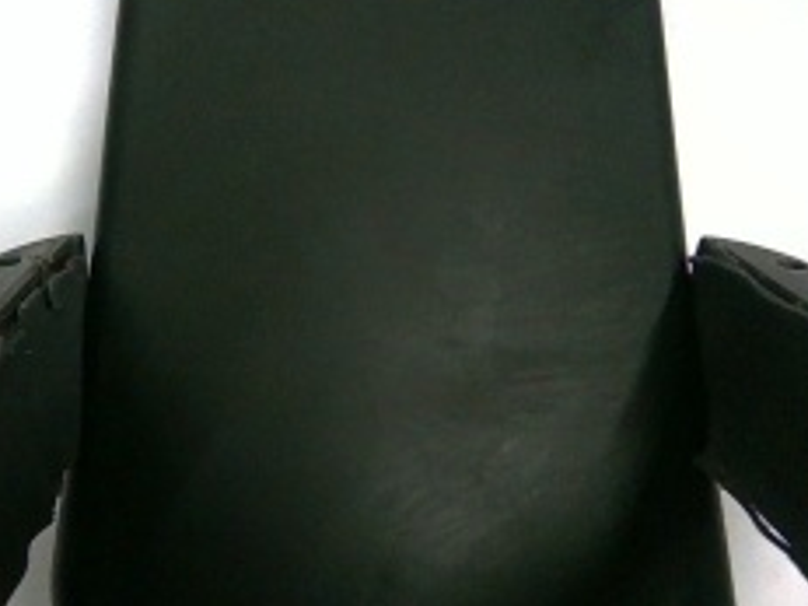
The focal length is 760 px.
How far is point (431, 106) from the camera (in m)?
0.090
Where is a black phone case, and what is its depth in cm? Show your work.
Location: (390, 492)
Edges: (96, 253), (683, 253)
Span in the image = 683 − 96 = 587 px
True span ≈ 6.7 cm
Depth = focal length × true span ÷ span in the image = 760 × 6.7 ÷ 587 = 8.7 cm
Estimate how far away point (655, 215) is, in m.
0.087
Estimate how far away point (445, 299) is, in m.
0.084
